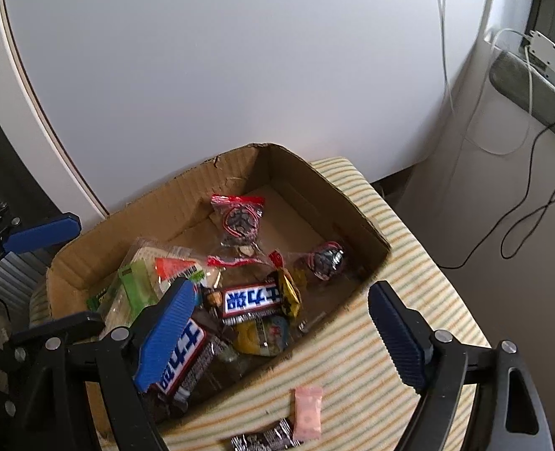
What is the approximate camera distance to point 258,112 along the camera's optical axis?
24.8cm

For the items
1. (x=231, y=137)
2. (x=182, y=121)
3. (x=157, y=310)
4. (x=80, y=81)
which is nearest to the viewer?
(x=157, y=310)

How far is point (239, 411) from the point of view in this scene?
165mm

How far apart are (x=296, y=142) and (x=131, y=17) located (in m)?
0.24

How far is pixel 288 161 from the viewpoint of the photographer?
0.24 meters

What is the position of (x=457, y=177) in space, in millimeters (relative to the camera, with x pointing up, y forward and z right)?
(100, 454, 392)

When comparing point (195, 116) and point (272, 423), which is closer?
point (272, 423)

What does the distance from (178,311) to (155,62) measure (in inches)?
7.28

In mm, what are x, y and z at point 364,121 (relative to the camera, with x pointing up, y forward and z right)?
(146, 331, 124)

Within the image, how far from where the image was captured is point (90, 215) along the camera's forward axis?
22.8 centimetres

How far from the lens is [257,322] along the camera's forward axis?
191mm

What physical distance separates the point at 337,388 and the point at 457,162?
0.50m

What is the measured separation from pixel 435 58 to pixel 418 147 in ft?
0.68

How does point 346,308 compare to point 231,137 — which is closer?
point 346,308

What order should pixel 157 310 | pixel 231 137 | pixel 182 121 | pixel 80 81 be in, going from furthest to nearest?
pixel 231 137
pixel 182 121
pixel 80 81
pixel 157 310

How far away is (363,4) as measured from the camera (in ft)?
0.59

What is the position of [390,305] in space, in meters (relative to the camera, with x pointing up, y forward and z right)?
(-0.031, 0.089, 0.043)

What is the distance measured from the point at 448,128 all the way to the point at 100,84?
584 mm

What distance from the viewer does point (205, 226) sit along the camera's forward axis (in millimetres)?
257

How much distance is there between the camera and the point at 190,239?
0.25 metres

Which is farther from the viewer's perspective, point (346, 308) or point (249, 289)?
point (249, 289)

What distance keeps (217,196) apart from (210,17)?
0.17 metres

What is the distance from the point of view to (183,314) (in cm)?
9.8
